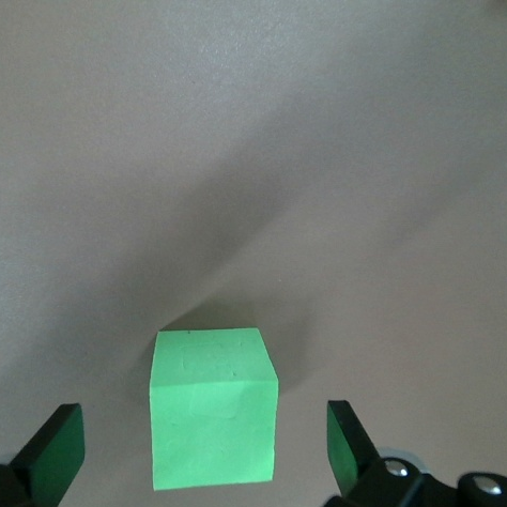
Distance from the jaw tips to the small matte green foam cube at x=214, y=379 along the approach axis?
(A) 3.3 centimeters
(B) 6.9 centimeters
(A)
